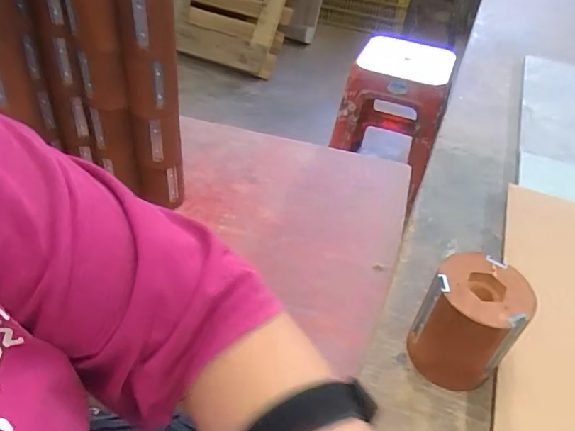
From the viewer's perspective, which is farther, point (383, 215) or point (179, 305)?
point (383, 215)

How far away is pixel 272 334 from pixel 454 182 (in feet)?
1.62

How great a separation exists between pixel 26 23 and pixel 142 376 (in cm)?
73.7

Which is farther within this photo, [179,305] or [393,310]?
[393,310]

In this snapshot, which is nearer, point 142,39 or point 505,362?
point 505,362

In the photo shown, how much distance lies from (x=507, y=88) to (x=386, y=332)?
1.936 ft

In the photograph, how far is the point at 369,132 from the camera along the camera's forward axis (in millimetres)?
1848

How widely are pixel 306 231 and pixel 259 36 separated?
1690 millimetres

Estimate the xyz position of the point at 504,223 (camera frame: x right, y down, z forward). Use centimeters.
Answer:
(26.7, 1.0, 59.5)

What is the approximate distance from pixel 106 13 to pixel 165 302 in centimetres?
62.5

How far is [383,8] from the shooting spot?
2.63m

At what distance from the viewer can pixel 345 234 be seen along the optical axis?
3.000 ft

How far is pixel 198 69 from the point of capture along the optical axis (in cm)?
232.4

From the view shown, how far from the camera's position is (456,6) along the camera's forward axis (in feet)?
8.26

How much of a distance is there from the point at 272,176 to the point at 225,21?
145.2cm

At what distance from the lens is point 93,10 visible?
2.353 ft

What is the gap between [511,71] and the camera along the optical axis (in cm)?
90.2

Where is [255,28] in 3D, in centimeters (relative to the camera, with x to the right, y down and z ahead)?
(-15.1, -88.9, 229.4)

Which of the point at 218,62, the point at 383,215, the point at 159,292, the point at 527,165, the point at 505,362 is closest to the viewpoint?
the point at 159,292

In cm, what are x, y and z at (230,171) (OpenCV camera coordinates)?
(-12.0, -9.2, 102.6)

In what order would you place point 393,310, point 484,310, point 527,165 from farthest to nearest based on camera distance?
point 527,165 > point 393,310 > point 484,310

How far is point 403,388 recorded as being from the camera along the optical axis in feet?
1.41

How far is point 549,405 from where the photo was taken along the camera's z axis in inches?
15.95
